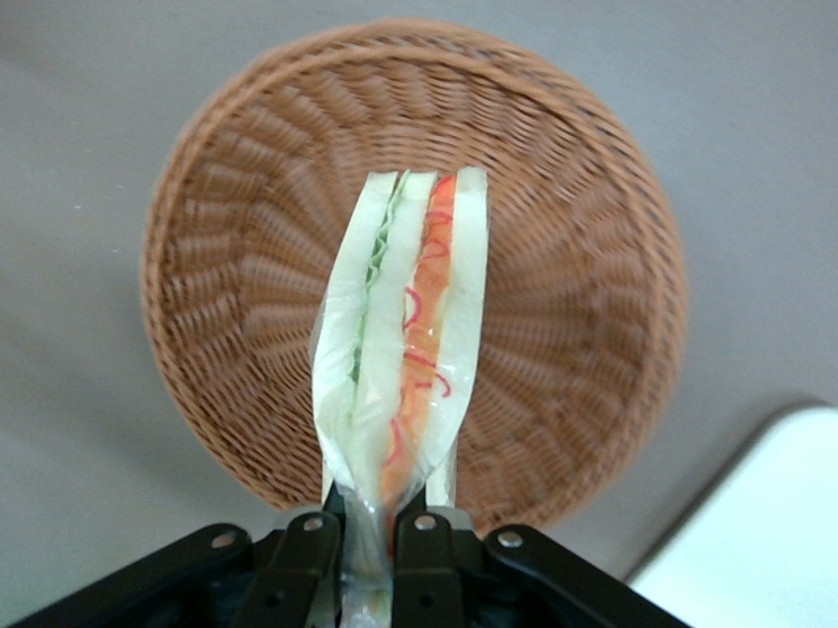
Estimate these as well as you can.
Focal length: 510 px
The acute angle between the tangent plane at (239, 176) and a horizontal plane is 62°.
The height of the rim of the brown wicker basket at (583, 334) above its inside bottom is 0.045 metres.
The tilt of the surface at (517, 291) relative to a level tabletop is 2°.
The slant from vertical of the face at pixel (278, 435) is 30°.
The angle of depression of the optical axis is 72°.
